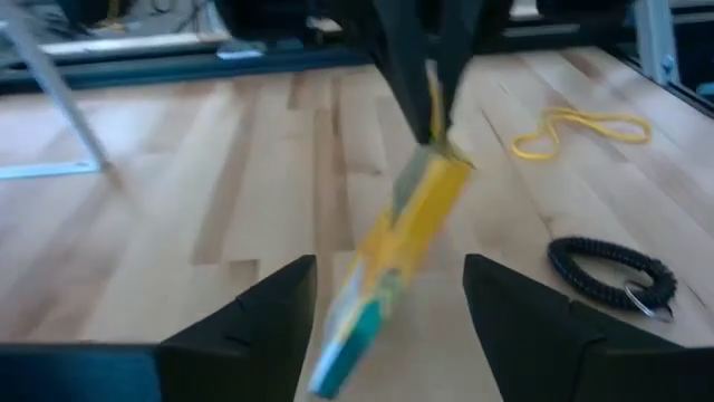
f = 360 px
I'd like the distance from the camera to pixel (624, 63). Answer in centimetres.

38.1

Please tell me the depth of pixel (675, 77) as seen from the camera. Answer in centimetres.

34.0

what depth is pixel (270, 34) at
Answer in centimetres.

17.4

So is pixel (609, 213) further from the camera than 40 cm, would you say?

Nope

